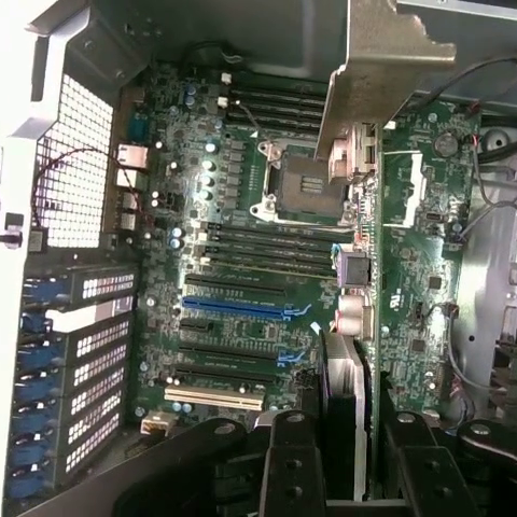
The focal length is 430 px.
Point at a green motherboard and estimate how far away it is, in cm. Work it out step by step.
Position in the image: (247, 218)
Opposite edges: (139, 240), (458, 274)
Size in pixels = √((458 - 139)² + (274 - 240)²) = 321 px
Physical size ≈ 28.7 cm
Depth = focal length · physical size / size in pixels = 430 · 28.7 / 321 = 38.4 cm
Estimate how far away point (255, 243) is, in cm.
37.5
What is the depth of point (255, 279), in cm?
37.8
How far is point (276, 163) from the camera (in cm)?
37.4
